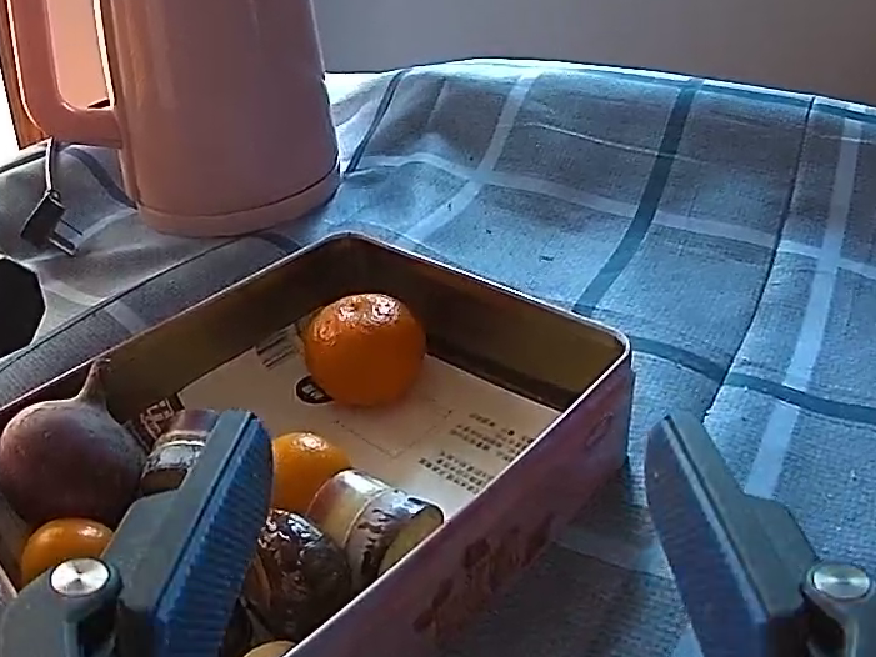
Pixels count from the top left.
[request] Planning a pinch grasp: is the orange near (366, 345) narrower than the 7 cm finger gap?
[reply] yes
[request] Now find how far the orange near (366, 345) is from the pink kettle near (220, 125). In centimetres, please.
[reply] 20.2 cm
[request] In this image, which is closer: the orange near (366, 345) or the pink kettle?
[reply] the orange
